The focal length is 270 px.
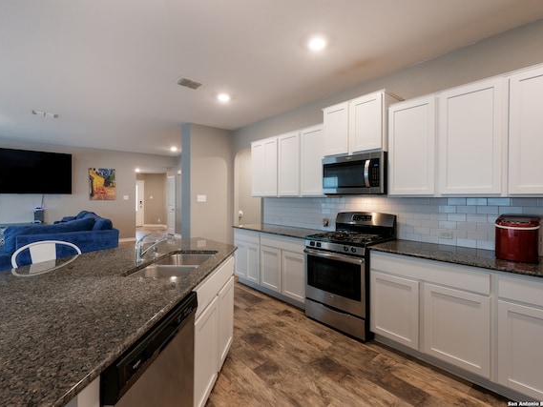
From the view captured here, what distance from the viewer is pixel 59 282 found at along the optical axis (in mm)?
1420

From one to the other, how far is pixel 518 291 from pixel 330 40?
2.22 m

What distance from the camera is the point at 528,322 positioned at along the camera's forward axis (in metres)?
1.56

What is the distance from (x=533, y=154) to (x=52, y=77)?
4.34m

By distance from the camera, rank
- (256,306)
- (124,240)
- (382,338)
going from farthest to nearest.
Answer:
(124,240) > (256,306) > (382,338)

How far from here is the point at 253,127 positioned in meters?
4.66

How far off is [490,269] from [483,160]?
795 mm

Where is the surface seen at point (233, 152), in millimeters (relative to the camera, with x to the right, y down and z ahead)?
(-704, -949, 5104)

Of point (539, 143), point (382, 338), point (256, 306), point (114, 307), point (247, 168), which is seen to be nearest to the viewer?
point (114, 307)

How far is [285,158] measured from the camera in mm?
3600

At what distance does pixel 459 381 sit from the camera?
187 cm

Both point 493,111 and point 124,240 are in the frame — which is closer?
point 493,111

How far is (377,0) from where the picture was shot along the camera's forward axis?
1.73 m

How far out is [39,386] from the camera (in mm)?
643

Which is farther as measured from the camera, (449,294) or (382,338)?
(382,338)

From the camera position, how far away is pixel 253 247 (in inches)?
149

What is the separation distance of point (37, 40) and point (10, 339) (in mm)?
2469

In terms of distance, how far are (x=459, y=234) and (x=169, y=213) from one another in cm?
905

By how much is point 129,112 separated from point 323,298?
382 centimetres

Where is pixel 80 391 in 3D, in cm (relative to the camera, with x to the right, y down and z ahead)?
(-46, 45, 67)

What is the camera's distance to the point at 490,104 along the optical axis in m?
1.88

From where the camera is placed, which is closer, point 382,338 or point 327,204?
point 382,338

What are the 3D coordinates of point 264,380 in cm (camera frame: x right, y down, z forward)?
(-4, 129, 197)
